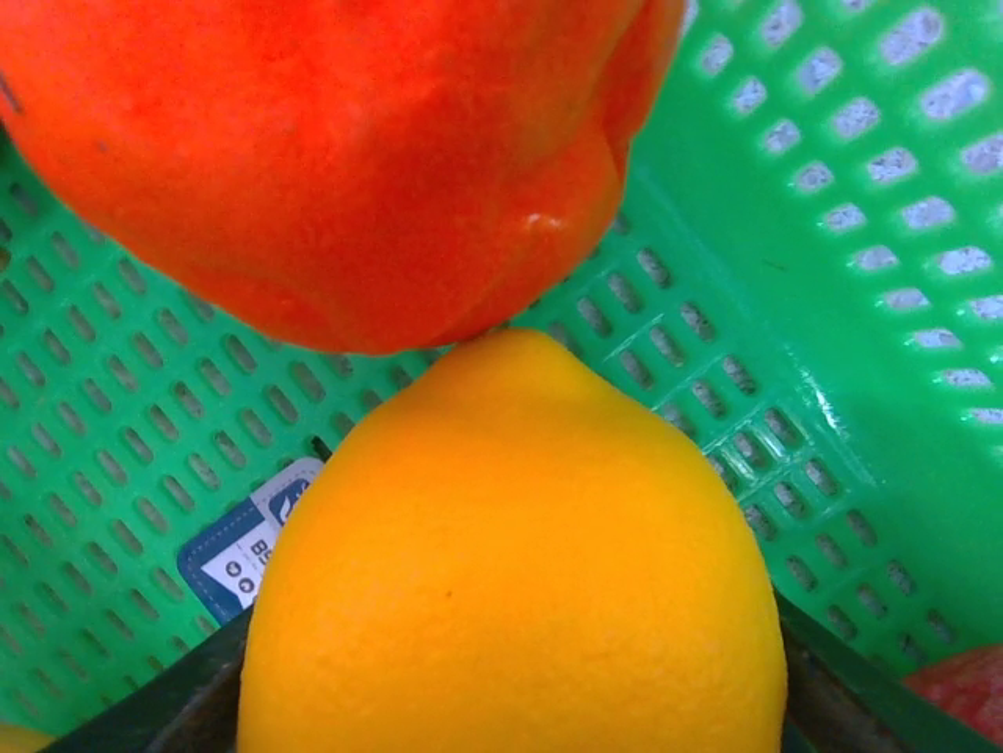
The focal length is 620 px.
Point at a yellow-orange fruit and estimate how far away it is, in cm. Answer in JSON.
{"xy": [511, 581], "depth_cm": 5.8}
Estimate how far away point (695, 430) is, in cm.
10.8
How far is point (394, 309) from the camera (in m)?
0.062
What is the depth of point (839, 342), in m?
0.100
